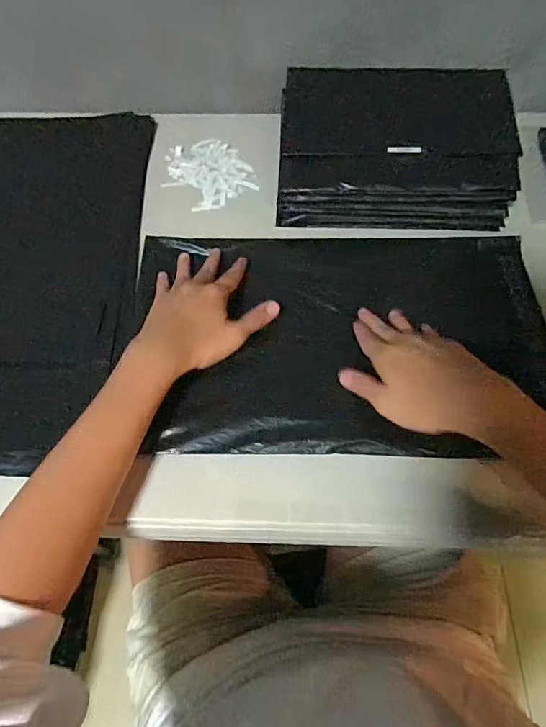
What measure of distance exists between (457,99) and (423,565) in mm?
556

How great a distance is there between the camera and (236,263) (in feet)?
1.694

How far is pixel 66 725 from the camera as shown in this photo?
284 millimetres

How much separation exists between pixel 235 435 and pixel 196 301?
0.136 m

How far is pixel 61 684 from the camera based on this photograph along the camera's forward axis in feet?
0.933

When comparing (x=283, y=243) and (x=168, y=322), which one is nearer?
(x=168, y=322)

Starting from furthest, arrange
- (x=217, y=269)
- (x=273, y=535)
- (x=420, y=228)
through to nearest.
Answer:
1. (x=420, y=228)
2. (x=217, y=269)
3. (x=273, y=535)

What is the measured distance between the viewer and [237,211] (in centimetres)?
58.5

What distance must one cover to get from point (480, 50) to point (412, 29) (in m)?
0.109

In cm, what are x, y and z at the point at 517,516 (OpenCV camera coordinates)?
(20.5, 12.8, 37.9)

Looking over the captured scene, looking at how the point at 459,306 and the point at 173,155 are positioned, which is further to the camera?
the point at 173,155

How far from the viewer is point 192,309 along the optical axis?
17.16 inches

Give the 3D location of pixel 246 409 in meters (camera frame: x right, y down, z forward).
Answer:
(-0.025, 0.044, 0.433)

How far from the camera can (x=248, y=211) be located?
0.585m

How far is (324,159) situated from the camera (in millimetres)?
553

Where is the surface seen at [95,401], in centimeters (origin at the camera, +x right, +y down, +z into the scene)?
(-14.8, 3.2, 37.7)

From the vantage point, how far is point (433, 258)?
52.5cm

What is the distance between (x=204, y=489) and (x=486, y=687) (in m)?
0.339

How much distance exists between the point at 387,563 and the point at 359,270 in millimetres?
349

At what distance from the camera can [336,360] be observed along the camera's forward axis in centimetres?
45.4

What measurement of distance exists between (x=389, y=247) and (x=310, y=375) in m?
0.209

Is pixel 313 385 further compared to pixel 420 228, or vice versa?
pixel 420 228

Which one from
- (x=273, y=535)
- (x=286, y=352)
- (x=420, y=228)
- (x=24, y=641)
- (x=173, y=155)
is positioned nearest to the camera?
(x=24, y=641)
